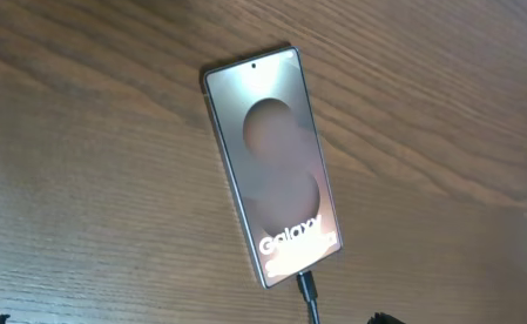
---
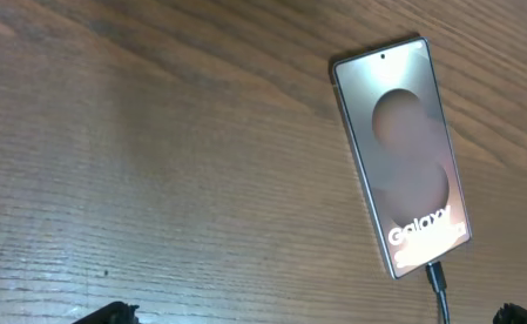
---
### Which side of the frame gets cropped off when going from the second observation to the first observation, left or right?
left

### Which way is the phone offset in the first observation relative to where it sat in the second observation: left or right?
left

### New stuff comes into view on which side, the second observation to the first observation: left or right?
right

